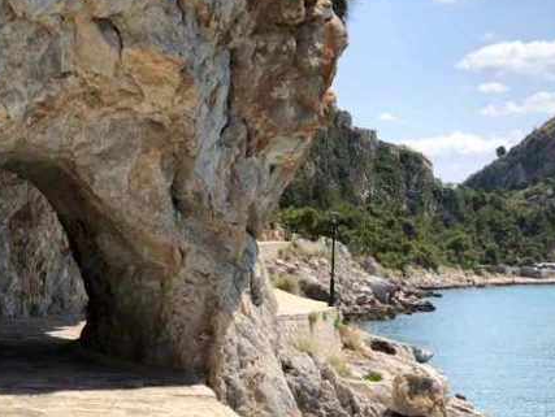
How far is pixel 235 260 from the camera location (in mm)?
15150

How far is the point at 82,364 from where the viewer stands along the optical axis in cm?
1474

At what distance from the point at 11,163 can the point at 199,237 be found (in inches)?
119

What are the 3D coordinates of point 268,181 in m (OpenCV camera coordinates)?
(-0.14, -0.43, 16.20)

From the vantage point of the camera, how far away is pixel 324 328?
1053 inches

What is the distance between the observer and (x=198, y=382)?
43.8 feet

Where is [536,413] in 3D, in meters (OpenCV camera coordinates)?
(7.77, 6.18, 31.31)

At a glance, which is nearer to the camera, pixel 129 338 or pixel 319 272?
pixel 129 338

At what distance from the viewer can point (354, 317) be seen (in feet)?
202

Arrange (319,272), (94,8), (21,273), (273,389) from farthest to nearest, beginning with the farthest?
(319,272)
(21,273)
(273,389)
(94,8)

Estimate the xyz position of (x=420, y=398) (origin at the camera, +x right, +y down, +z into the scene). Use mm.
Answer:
(3042, 4046, 22050)

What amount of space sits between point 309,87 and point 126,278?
3.99 metres

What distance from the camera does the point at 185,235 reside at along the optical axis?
47.0 ft

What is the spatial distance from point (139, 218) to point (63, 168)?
4.48 ft

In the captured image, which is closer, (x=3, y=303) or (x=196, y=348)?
(x=196, y=348)

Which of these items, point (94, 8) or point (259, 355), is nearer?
point (94, 8)

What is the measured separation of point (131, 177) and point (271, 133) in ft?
8.73

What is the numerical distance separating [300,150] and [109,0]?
4956mm

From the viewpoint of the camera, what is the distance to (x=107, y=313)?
1609cm

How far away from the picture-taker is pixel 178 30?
43.3ft

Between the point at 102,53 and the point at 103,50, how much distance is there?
5 cm

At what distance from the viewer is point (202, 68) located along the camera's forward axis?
44.9 ft

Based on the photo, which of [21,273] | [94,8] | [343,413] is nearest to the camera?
[94,8]
